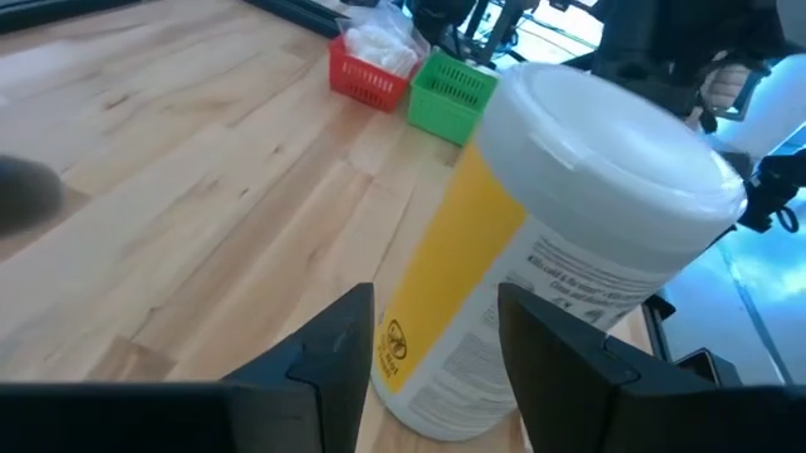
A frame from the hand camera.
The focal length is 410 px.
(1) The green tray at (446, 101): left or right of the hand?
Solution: right
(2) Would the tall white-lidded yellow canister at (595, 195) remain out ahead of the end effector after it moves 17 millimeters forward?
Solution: yes
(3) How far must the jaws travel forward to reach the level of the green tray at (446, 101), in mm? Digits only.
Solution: 434
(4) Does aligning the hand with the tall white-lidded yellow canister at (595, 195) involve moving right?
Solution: yes
